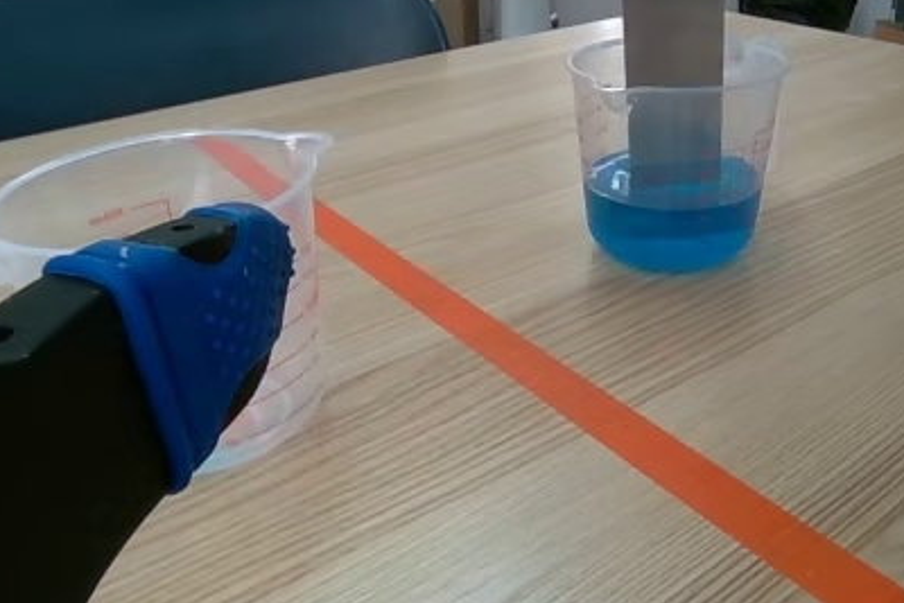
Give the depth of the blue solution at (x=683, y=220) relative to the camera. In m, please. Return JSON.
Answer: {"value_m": 0.370}
